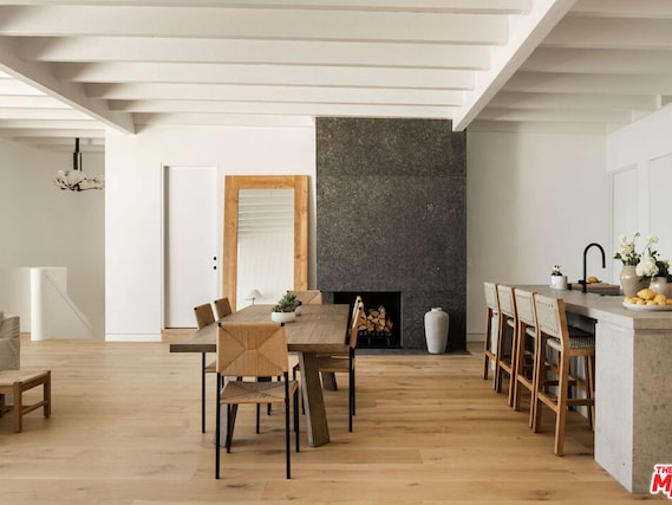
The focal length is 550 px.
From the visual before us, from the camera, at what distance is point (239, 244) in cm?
722

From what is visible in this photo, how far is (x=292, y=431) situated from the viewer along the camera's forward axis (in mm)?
3784

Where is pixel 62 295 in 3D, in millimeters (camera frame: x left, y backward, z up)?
(4033, -8031, -626)

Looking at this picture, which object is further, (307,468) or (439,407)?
(439,407)

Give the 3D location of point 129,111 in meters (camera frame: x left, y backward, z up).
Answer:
(2.48, -6.56, 1.69)

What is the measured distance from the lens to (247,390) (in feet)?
10.2

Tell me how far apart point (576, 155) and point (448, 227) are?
224 cm

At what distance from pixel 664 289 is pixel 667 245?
344 centimetres

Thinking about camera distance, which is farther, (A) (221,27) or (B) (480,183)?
(B) (480,183)

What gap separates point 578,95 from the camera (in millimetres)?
6146

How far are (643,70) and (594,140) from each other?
2594 millimetres

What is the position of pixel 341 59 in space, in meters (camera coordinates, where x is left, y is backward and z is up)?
(-0.05, -4.72, 1.66)

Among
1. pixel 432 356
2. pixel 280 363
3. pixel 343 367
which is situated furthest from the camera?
pixel 432 356

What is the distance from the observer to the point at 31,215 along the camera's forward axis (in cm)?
885

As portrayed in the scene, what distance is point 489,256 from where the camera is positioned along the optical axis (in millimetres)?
7431

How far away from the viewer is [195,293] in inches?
292

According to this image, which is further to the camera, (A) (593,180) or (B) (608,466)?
(A) (593,180)

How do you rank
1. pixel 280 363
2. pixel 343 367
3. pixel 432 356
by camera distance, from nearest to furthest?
1. pixel 280 363
2. pixel 343 367
3. pixel 432 356

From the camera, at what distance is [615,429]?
2.94 meters

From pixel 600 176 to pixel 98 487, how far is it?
702 centimetres

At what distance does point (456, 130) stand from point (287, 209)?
7.72ft

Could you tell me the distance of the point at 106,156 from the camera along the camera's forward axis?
24.1 feet

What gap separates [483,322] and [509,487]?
4.68m
